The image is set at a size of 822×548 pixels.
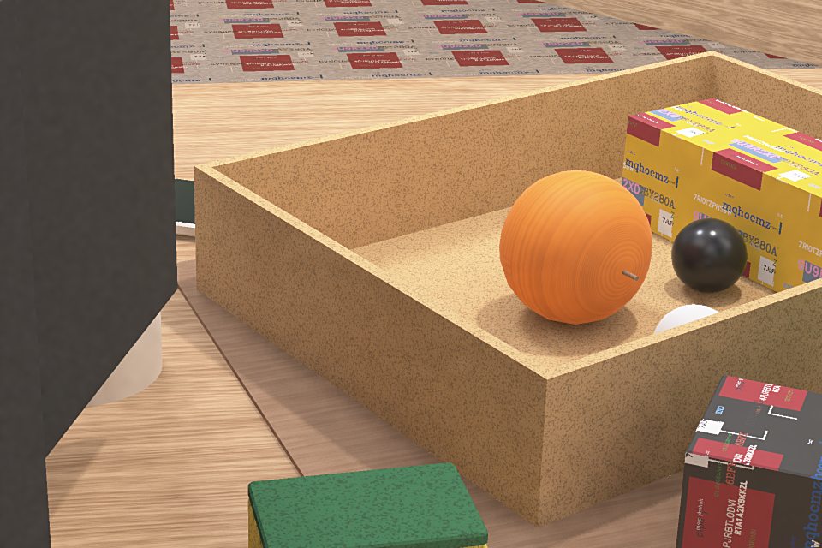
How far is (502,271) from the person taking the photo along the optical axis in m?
1.053

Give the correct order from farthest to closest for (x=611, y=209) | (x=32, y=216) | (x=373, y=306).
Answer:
1. (x=611, y=209)
2. (x=373, y=306)
3. (x=32, y=216)

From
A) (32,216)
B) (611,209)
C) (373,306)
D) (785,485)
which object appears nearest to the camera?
(32,216)

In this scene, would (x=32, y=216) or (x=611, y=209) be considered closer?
(x=32, y=216)

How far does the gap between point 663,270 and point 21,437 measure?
526mm

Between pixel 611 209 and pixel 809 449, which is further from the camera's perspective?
pixel 611 209

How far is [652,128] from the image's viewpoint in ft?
3.576

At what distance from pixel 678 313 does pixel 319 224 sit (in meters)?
0.240

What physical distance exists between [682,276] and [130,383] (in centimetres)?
31.9

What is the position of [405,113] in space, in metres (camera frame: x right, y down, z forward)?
(-0.004, -0.117, 1.316)

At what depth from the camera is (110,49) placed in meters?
0.740

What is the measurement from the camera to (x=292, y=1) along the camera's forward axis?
4910 mm

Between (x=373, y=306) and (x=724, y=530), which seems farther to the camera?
(x=373, y=306)

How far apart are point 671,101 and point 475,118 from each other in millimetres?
168

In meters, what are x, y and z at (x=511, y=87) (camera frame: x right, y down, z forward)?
(0.076, -0.141, 1.376)

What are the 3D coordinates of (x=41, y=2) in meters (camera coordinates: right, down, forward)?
(-0.135, -0.099, 0.664)

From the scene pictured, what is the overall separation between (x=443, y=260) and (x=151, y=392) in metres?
0.220

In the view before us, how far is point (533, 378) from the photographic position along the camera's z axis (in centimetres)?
78.7

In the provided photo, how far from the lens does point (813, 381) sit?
897 mm

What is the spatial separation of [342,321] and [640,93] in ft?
1.176

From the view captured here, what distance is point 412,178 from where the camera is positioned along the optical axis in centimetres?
108.6

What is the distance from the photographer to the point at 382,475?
773mm

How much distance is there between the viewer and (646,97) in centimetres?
118.3
